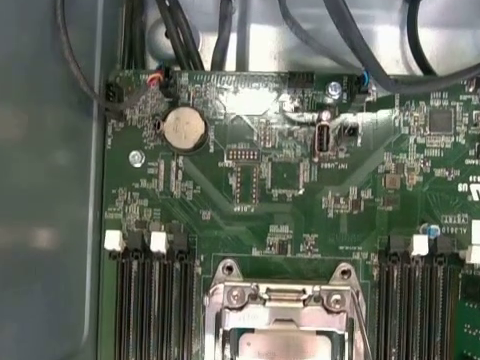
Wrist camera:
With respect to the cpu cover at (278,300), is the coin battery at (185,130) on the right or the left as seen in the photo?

left

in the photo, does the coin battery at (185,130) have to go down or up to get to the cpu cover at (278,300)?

down

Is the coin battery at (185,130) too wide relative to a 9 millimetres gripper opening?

yes

